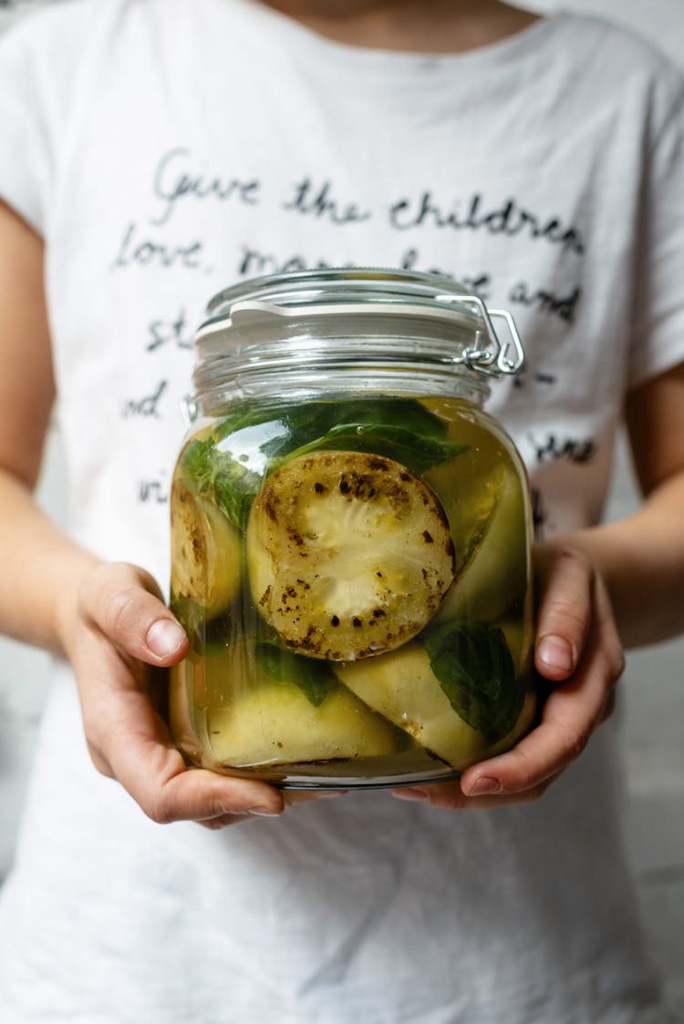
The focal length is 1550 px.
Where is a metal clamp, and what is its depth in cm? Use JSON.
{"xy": [493, 344], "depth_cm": 61.6}
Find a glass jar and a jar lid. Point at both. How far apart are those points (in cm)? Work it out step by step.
Glass jar: at (351, 536), depth ~ 54.5 cm
Jar lid: at (361, 307), depth ~ 57.4 cm
Gap in the image plane ~ 8.4 cm
Depth gap = 57.4 - 54.5 = 2.9 cm
Total distance = sqrt(gap in the image plane**2 + depth gap**2) = sqrt(8.4**2 + 2.9**2) = 8.9 cm
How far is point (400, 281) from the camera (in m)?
0.598
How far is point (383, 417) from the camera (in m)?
0.556
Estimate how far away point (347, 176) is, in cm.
76.8
